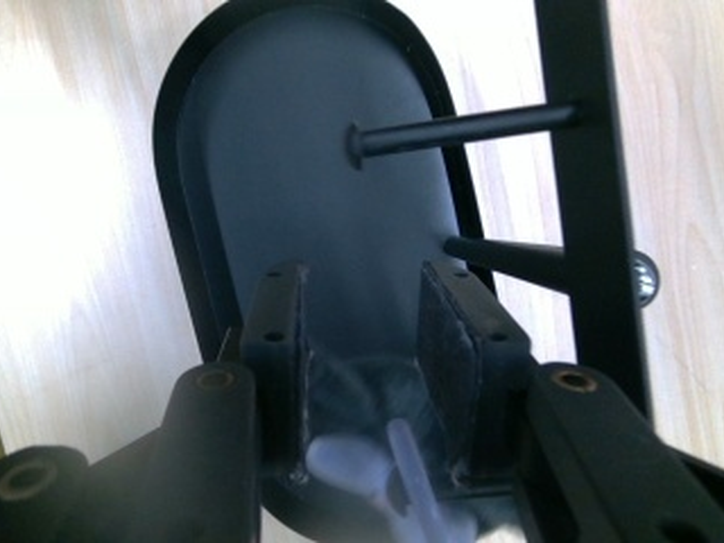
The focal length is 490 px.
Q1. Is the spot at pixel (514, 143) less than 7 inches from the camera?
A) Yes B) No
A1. B)

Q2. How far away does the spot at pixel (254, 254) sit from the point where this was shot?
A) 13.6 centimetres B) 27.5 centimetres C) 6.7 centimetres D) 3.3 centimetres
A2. B)

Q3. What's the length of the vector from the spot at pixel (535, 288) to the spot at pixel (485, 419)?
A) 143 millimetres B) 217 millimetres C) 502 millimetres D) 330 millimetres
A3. B)

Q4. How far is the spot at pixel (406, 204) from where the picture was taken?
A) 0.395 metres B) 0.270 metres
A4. B)

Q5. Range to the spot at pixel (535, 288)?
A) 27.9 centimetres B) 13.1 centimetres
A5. A)

